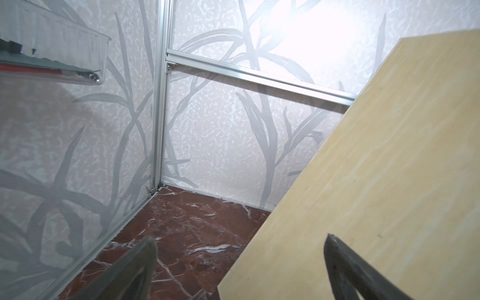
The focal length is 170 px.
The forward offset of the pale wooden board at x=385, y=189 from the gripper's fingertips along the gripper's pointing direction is 8cm.
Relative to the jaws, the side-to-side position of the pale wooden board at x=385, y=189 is 15cm right.
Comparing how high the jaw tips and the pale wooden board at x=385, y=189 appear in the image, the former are lower.
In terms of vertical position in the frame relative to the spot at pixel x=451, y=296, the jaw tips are further up.
